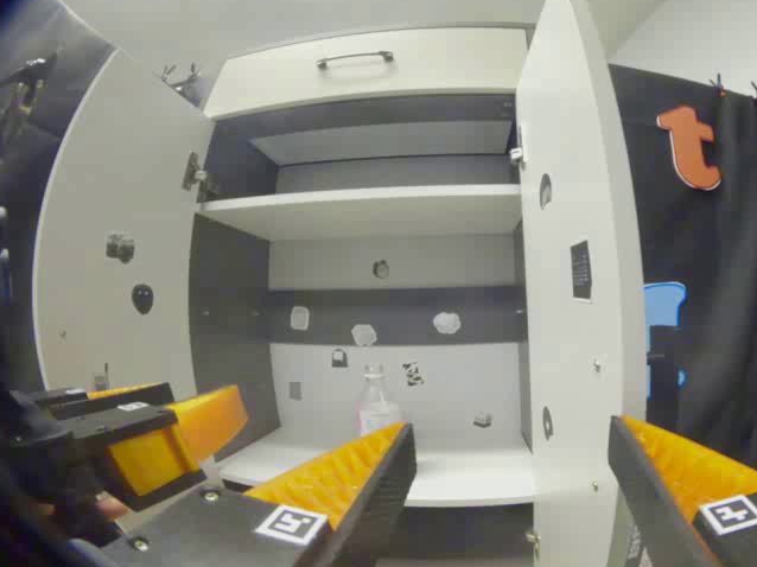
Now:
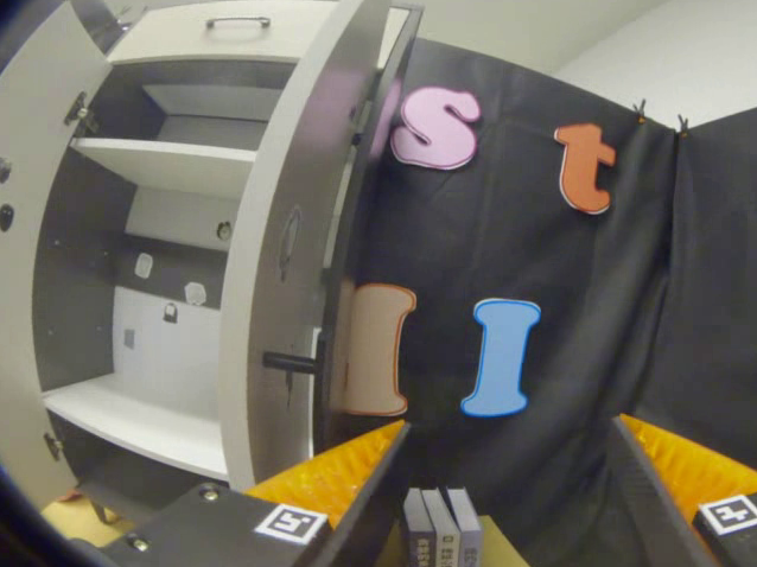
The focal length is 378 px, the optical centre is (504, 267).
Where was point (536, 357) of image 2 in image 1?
[688, 332]
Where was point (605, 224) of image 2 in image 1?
[721, 198]
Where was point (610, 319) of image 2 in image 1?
[746, 285]
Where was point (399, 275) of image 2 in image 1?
hidden
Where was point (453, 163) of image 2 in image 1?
hidden
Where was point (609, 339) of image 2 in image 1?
[748, 304]
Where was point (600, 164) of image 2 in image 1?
[703, 142]
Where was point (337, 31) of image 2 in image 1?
[598, 71]
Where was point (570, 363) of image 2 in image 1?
[719, 332]
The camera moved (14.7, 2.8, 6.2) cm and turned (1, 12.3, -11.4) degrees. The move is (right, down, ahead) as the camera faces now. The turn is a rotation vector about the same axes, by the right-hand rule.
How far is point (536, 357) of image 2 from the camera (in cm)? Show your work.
Match in image 1: (688, 332)
Lens distortion: too large to triangulate
Depth ≈ 83.1 cm
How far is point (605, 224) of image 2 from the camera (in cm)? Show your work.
Match in image 1: (721, 198)
Lens distortion: too large to triangulate
Depth ≈ 87.8 cm
